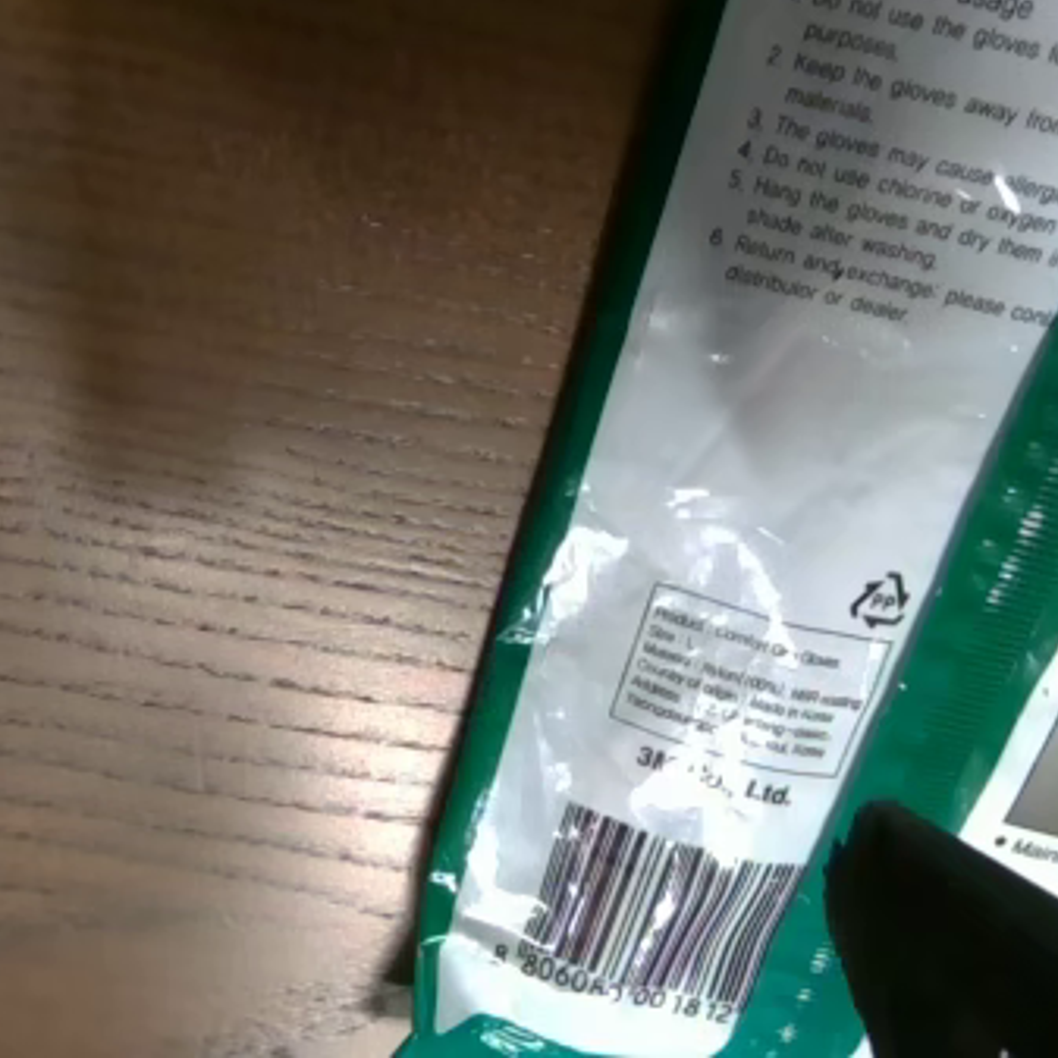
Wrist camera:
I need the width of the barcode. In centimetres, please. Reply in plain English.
The width across the barcode works out to 3.6 cm.

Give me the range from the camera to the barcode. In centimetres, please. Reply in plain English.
Relative to the camera, the barcode sits at a depth of 15.8 cm.

